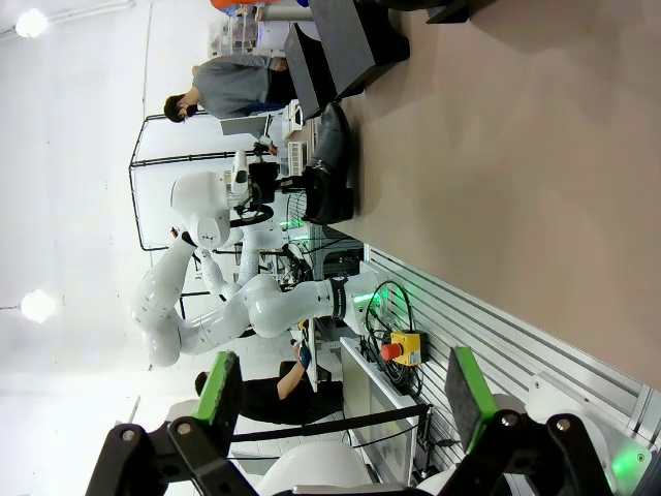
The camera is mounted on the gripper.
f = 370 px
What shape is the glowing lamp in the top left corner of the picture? It looks round.
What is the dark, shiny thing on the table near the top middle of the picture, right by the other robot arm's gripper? It is a black leather shoe.
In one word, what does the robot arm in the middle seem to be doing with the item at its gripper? Grasping
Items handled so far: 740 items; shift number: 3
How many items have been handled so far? 740 items
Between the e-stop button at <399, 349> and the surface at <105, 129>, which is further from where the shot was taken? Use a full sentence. Of the surface at <105, 129> and the e-stop button at <399, 349>, the more remote from the camera is the surface at <105, 129>.
